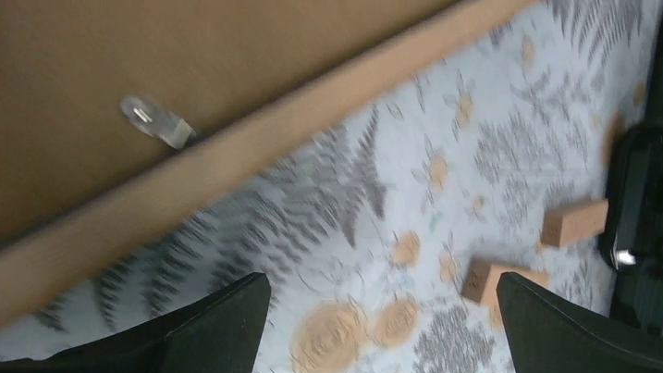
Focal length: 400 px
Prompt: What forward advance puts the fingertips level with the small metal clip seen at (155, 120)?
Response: 17 millimeters

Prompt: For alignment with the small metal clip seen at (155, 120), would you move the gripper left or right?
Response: Left

